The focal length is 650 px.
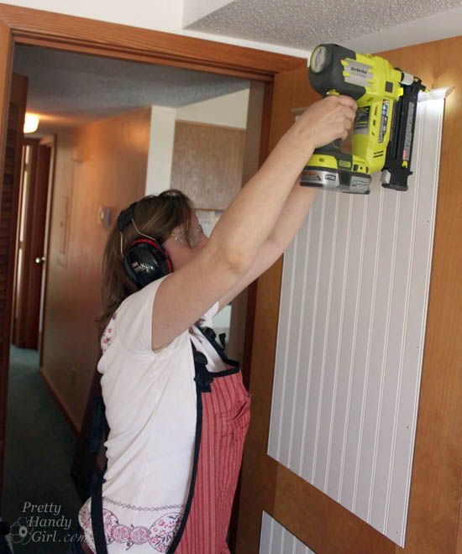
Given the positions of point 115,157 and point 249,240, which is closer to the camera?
point 249,240

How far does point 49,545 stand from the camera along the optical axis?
3176 millimetres

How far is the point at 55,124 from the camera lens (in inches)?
213

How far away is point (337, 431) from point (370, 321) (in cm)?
33

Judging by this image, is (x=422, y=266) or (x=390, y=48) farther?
(x=390, y=48)

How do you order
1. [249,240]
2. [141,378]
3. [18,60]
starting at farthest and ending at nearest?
1. [18,60]
2. [141,378]
3. [249,240]

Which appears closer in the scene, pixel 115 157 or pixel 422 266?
pixel 422 266

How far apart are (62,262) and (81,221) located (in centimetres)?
69

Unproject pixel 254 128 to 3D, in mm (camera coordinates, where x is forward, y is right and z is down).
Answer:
(2361, 87, -544)

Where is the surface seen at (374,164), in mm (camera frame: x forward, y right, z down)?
(1402, 310, -243)

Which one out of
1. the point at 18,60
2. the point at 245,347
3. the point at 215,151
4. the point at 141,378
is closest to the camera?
the point at 141,378

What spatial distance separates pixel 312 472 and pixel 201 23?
135cm

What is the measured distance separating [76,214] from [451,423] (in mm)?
4190

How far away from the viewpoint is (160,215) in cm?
155

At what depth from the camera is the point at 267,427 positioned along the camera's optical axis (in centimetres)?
209

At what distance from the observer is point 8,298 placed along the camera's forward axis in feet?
8.61

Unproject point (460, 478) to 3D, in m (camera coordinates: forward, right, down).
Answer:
(1.42, 0.50, 0.44)

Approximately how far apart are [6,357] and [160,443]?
1342mm

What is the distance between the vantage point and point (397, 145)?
56.6 inches

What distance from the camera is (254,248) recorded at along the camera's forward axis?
1.16 meters

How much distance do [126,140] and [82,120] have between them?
969 millimetres

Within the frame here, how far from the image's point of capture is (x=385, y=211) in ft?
5.33

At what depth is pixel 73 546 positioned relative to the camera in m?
1.56
